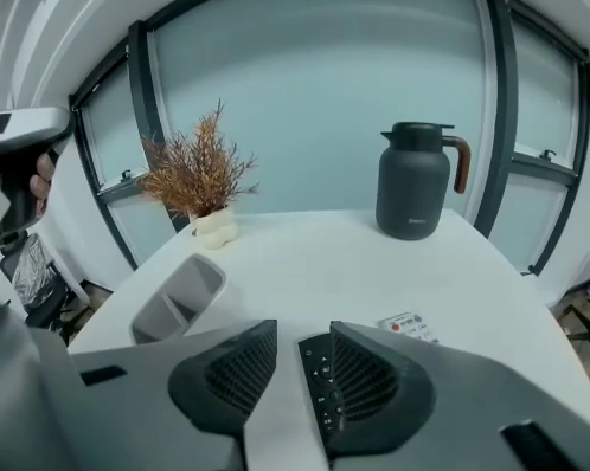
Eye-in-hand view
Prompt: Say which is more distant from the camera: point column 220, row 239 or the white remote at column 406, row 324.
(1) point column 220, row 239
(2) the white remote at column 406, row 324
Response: (1) point column 220, row 239

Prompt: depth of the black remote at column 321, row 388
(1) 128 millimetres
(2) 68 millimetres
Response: (1) 128 millimetres

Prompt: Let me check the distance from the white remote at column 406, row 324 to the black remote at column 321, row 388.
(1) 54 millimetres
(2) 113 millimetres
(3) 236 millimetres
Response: (2) 113 millimetres

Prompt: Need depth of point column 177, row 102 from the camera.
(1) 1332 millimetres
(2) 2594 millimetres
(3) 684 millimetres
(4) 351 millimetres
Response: (3) 684 millimetres

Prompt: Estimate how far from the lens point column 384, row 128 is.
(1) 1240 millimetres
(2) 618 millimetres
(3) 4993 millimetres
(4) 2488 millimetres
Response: (2) 618 millimetres

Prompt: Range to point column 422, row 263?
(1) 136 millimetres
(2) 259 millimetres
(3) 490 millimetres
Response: (2) 259 millimetres

